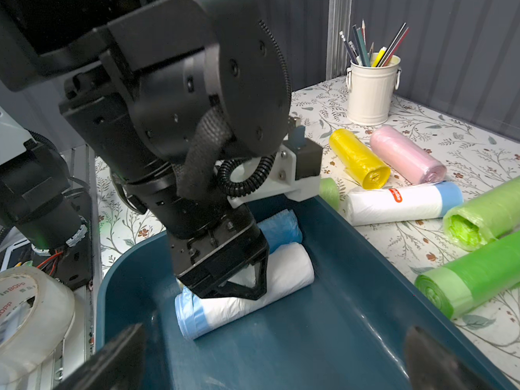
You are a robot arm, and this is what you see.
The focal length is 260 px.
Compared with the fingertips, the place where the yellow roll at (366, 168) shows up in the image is higher.
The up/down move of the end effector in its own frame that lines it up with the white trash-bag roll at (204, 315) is 5 inches down.
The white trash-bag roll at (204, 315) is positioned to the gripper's left.
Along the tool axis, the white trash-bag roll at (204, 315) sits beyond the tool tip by 5 inches.
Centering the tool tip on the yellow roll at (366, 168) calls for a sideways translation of 5 inches to the right.
